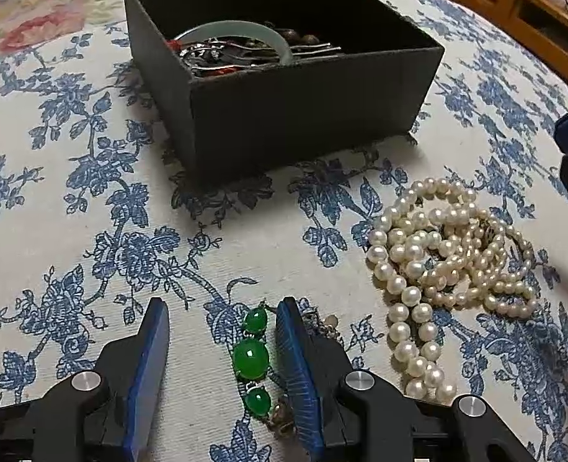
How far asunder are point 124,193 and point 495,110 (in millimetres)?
253

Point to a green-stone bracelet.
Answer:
[251,361]

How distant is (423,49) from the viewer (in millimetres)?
152

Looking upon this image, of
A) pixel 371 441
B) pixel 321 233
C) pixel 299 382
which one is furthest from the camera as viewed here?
pixel 321 233

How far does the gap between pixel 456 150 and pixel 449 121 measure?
28 mm

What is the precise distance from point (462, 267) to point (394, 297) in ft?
0.11

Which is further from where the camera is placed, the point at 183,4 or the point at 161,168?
the point at 183,4

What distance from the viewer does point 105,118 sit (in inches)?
6.98

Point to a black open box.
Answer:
(275,64)

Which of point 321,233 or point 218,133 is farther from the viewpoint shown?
point 321,233

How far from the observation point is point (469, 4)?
3.573 ft

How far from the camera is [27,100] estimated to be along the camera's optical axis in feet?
0.59

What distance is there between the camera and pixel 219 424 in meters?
0.11

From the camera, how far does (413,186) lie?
6.90 inches

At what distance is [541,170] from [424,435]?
0.22 m

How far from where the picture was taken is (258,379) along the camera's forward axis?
120mm

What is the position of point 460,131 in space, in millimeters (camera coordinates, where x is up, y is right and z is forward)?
(60, 113, 217)

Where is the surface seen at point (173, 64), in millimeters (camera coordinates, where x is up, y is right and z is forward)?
(60, -39, 124)

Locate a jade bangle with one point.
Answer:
[244, 31]

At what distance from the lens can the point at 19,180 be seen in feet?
0.48
